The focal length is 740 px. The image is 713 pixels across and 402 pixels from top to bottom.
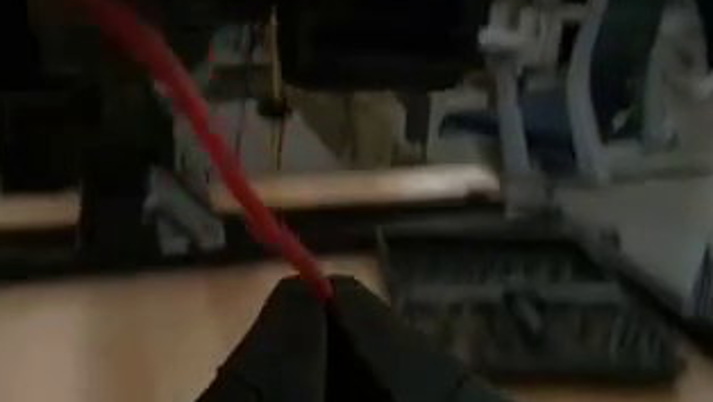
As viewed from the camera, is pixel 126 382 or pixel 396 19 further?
pixel 126 382

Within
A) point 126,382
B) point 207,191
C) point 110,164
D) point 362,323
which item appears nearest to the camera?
point 362,323

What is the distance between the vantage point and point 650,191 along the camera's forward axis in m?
3.062

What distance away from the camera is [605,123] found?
6.513 ft

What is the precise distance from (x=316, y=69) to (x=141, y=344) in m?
0.362

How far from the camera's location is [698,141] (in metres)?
3.701

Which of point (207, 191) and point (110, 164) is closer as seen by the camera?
point (110, 164)

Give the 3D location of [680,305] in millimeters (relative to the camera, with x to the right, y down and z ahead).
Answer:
(212, 69, 526)

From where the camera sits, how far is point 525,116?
208.1cm

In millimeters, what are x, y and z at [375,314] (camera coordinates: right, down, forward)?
(2, 14, 92)

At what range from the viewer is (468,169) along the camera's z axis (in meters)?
0.799

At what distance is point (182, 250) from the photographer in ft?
1.900

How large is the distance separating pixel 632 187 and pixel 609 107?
1.191 metres

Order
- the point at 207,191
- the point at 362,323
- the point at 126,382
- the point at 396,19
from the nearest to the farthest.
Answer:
the point at 362,323 < the point at 396,19 < the point at 126,382 < the point at 207,191

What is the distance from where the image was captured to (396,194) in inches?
28.13

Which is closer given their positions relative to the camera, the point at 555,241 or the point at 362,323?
the point at 362,323

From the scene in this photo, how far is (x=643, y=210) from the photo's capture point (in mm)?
2881

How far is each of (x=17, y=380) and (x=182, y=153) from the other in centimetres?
21.1

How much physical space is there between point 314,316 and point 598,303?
0.464 m

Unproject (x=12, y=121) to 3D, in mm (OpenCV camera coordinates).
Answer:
(-420, -97, 852)

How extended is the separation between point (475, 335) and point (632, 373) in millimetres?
91

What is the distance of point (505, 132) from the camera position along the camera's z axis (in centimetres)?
199.9

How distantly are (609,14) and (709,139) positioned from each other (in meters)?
2.092
